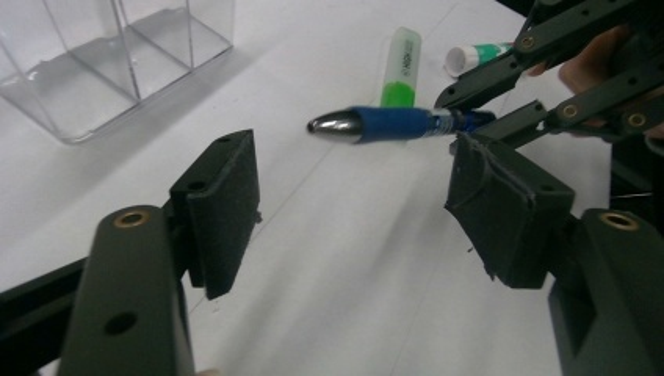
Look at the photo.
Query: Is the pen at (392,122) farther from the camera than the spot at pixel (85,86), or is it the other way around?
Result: It's the spot at pixel (85,86).
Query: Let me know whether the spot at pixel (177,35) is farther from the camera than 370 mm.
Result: nope
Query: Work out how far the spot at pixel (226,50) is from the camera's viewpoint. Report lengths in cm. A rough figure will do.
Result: That's 24 cm.
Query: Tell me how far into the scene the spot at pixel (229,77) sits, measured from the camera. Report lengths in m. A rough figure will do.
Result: 0.23 m, roughly.
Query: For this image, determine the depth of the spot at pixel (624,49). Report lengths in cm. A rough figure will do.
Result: About 16 cm.
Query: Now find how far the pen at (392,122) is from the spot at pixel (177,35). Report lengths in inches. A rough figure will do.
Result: Just about 6 in.
